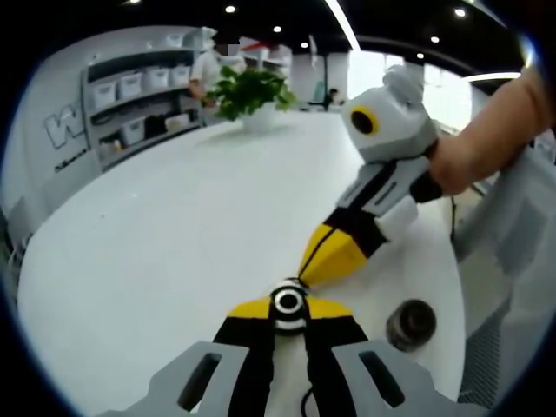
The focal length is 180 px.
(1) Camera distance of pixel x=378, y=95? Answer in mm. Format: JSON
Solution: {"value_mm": 106}
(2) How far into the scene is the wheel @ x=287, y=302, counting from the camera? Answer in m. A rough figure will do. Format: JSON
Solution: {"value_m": 0.12}
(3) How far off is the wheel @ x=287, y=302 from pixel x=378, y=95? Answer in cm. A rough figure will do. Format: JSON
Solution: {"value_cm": 17}
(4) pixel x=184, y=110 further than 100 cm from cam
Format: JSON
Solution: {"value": true}
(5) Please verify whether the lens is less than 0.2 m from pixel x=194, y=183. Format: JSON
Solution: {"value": false}
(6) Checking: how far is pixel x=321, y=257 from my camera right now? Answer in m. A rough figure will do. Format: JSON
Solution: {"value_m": 0.12}
